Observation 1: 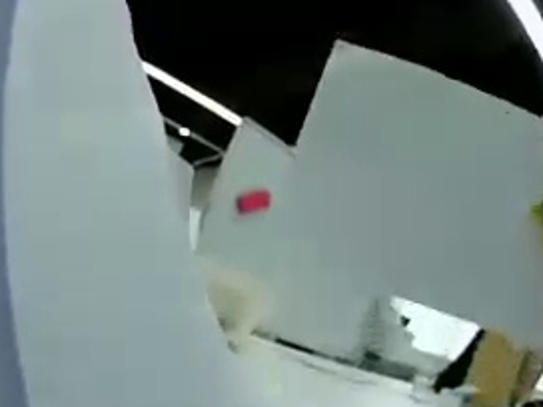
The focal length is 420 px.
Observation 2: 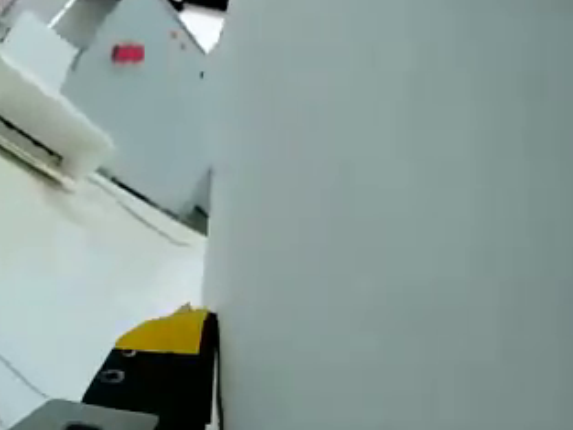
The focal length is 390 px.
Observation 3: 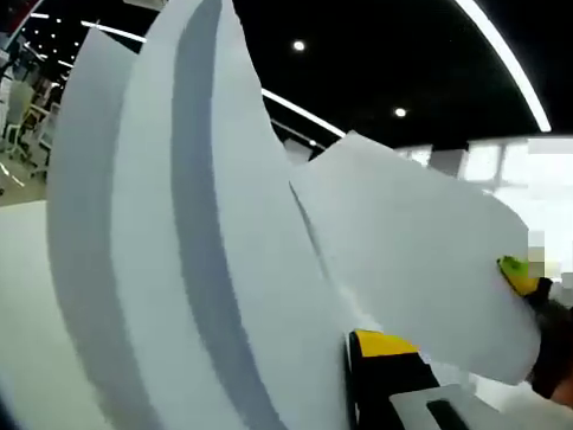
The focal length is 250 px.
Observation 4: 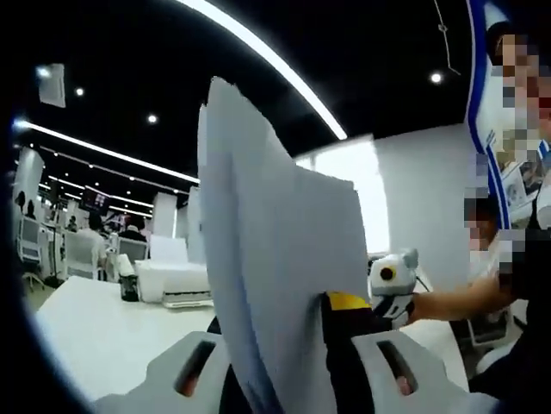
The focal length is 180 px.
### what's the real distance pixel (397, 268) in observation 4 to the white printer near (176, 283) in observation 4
0.73 metres

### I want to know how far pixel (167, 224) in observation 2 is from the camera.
1.35 metres

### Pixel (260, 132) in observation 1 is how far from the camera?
1.33 metres

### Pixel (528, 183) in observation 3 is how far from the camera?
1.70 metres

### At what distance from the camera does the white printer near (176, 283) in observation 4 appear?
0.57 metres

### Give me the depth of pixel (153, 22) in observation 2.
1.10 metres

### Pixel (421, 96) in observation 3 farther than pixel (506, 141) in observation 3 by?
0.56 metres

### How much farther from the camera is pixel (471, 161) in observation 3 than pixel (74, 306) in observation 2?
2.19 metres

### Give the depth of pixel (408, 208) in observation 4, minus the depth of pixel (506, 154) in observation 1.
1.81 metres

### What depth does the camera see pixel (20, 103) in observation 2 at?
0.62 metres

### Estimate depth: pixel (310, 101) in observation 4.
1.81 metres

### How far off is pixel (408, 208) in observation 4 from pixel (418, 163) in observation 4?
0.71 metres

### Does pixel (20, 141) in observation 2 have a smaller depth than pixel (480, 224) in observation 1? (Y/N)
N

